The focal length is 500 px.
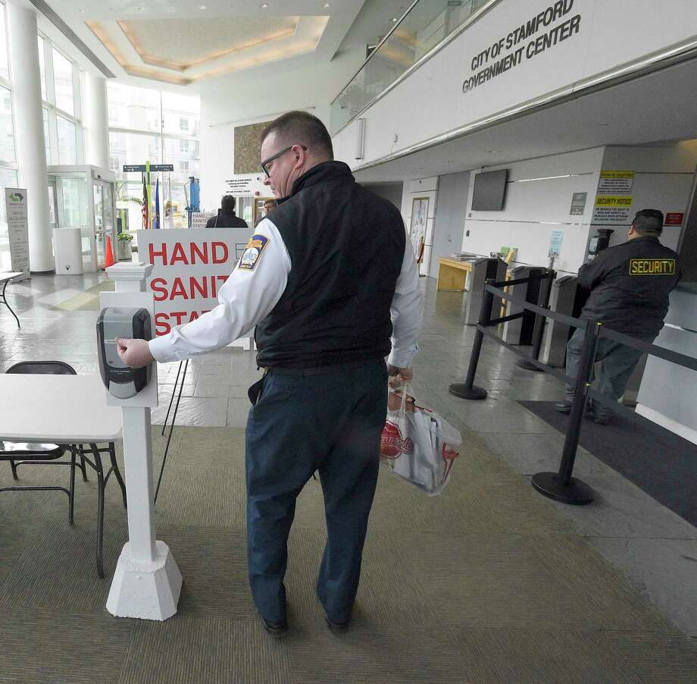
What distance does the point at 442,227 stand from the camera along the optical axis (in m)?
11.5

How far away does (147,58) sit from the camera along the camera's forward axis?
46.2 ft

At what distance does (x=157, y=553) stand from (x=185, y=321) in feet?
5.07

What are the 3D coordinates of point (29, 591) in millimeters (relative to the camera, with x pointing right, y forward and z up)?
(-1217, 1913, -951)

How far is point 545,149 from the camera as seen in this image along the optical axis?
20.6 ft

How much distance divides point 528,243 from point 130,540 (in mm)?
7074

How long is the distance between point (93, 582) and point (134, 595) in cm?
31

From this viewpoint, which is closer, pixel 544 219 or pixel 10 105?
pixel 544 219

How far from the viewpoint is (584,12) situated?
3551 mm

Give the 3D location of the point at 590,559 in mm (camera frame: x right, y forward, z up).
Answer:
(1108, 2299, -994)

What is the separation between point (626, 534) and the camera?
8.28 ft

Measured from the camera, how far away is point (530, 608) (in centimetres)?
198

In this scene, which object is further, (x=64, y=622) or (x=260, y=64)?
(x=260, y=64)

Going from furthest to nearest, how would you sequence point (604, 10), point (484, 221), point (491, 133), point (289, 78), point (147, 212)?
point (289, 78) → point (147, 212) → point (484, 221) → point (491, 133) → point (604, 10)

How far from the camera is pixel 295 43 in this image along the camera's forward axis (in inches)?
531

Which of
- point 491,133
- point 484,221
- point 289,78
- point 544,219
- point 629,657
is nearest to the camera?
point 629,657

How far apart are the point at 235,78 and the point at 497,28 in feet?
42.3

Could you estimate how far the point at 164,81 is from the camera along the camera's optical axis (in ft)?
50.7

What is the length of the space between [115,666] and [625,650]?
1.76 meters

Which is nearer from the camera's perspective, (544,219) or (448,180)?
(544,219)

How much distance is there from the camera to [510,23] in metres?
4.67

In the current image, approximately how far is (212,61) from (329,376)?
16156 millimetres

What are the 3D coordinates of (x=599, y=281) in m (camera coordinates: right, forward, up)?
(1.96, 3.93, 0.47)
